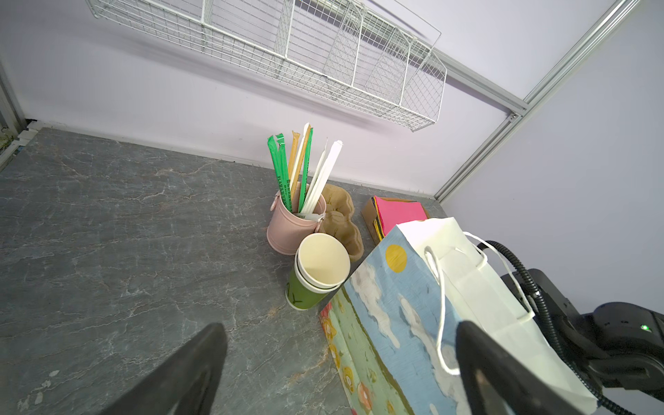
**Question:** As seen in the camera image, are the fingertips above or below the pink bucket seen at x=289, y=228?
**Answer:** Below

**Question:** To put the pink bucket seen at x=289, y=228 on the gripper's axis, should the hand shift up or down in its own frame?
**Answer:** Down

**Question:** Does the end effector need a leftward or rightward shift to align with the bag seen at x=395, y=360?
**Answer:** right

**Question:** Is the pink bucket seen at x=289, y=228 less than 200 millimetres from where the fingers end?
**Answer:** No

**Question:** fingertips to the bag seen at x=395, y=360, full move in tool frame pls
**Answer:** 75 millimetres to the right, 201 millimetres down, 114 millimetres forward

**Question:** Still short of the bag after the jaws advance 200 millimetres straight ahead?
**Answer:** No

